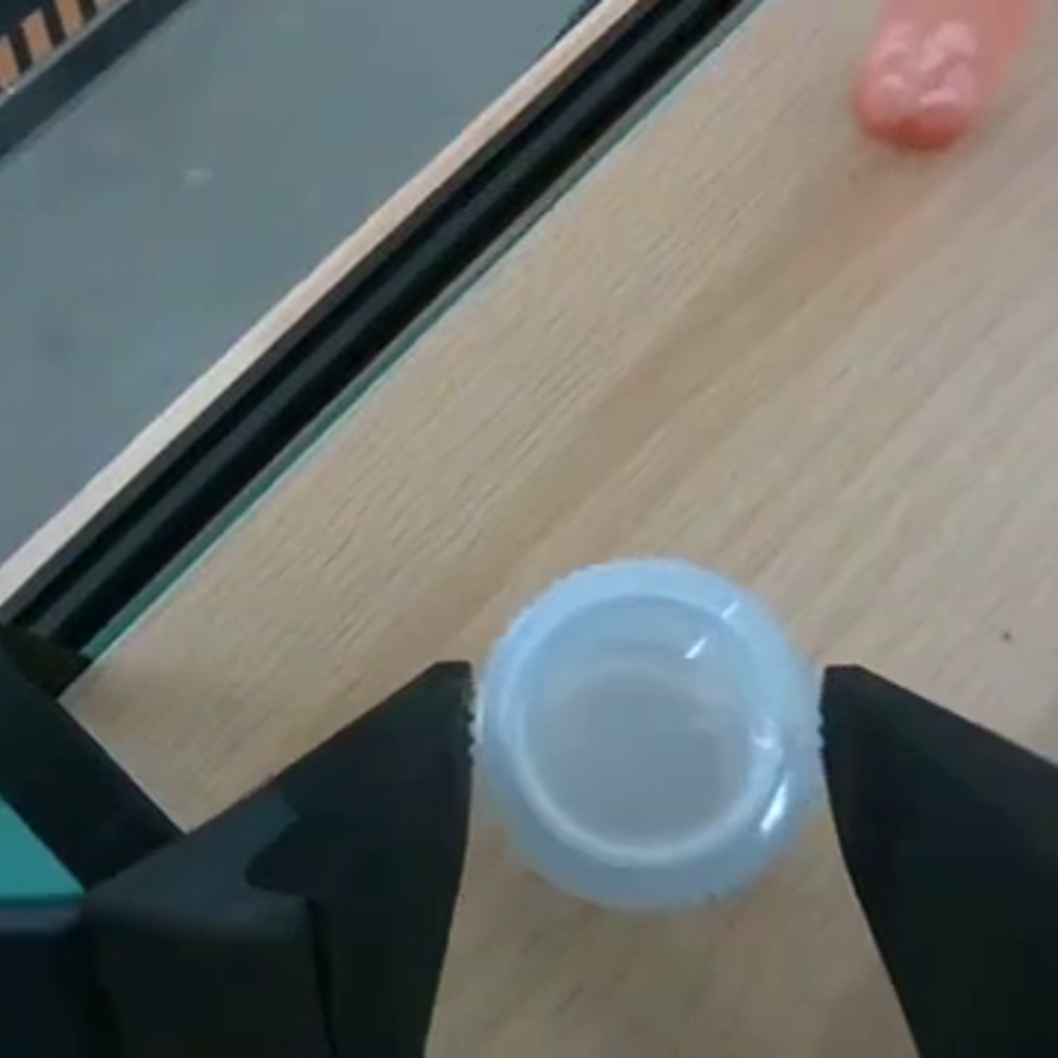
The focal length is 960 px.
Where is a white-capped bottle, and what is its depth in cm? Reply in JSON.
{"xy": [648, 730], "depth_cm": 11.4}
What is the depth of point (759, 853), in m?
0.11
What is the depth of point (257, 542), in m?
0.15
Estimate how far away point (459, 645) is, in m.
0.15
